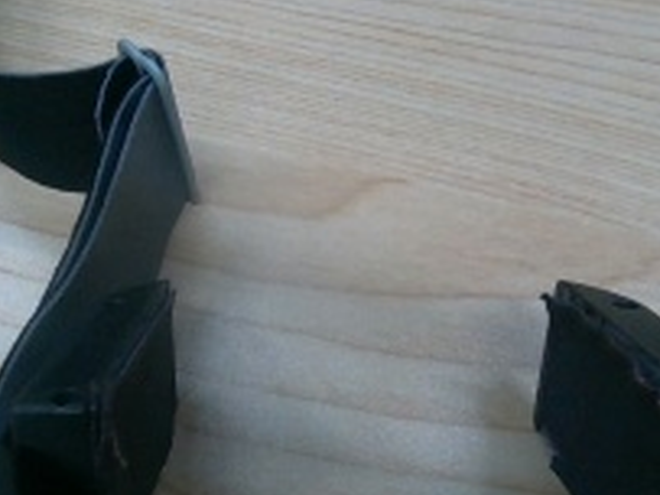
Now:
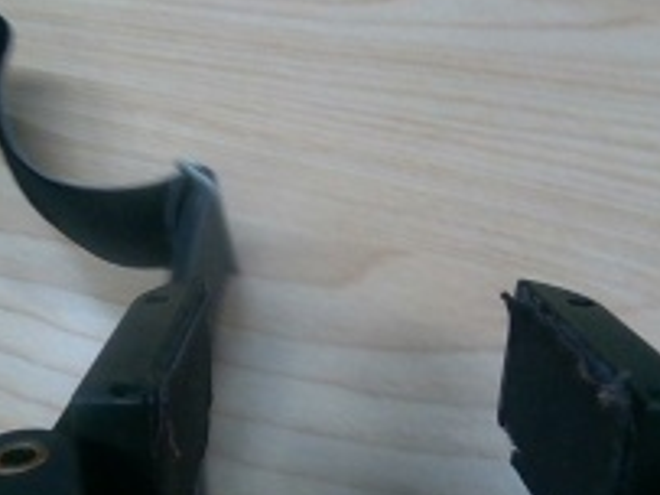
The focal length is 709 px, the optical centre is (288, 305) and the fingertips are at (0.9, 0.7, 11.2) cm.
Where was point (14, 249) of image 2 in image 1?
out of view
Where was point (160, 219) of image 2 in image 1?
[95, 112]
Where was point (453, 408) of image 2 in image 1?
[459, 367]
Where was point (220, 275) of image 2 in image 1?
[175, 205]
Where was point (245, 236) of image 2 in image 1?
[207, 158]
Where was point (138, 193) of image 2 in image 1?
[63, 82]
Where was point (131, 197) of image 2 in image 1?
[56, 87]
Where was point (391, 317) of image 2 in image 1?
[384, 255]
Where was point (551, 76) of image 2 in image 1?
out of view
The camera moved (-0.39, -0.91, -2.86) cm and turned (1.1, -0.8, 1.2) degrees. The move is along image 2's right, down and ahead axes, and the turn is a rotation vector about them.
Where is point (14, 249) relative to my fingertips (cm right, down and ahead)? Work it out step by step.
Same point in image 1: out of view, so can't triangulate
Depth ~ 16.7 cm
Right of the camera = (x - centre x) * depth / focal length = (14 - 288) * 16.7 / 709 = -6.5 cm
Down from the camera = (y - centre y) * depth / focal length = (249 - 305) * 16.7 / 709 = -1.3 cm
From the fingertips = (right, down, depth) - fingertips = (-6.5, -1.3, 16.7) - (0.9, 0.7, 11.2) = (-7.4, -2.0, 5.5) cm
Between the fingers? no
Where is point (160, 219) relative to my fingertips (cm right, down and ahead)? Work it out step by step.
Same point in image 1: (95, 112)
Lens distortion: small
Corrected for the turn = (95, 112) rotated by (-1.1, 0.8, -1.2) degrees = (103, 131)
Disparity in y = 131 - 219 = -88 px
Pixels from centre = 131 - 305 = -174 px
Depth = (focal length * move down - pixels from centre * move ahead) / disparity = (709 * (-0.91) - (-174) * (-2.86)) / (-88) = (-645.19 - 497.64) / (-88) = -1142.83 / (-88) = 13.0 cm
Right of the camera = (x - centre x) * depth / focal length = (160 - 288) * 13.0 / 709 = -2.3 cm
Down from the camera = (y - centre y) * depth / focal length = (219 - 305) * 13.0 / 709 = -1.6 cm
From the fingertips = (right, down, depth) - fingertips = (-2.3, -1.6, 13.0) - (0.9, 0.7, 11.2) = (-3.2, -2.3, 1.8) cm
Between the fingers? no
